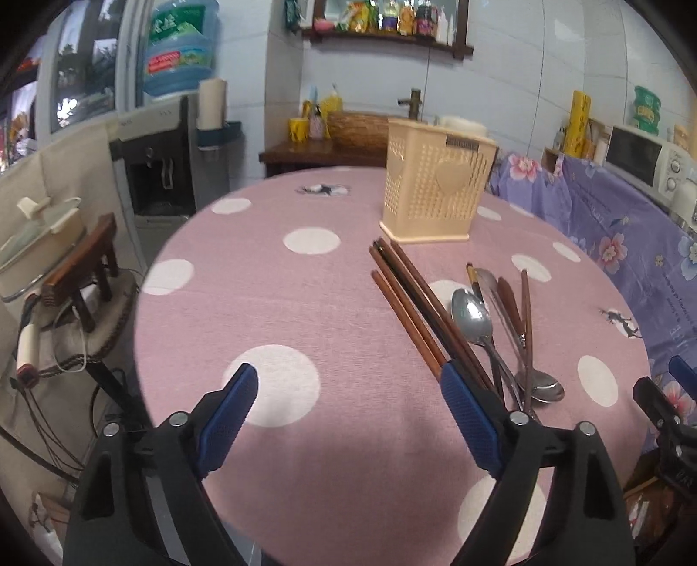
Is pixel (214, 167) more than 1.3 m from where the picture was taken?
No.
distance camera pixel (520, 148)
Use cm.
102.5 cm.
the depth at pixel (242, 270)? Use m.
0.275 m.
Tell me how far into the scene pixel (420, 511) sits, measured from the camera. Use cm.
11.2 cm.
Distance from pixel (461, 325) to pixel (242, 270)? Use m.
0.229 m.
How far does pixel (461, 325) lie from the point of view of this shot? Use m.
0.222 m.
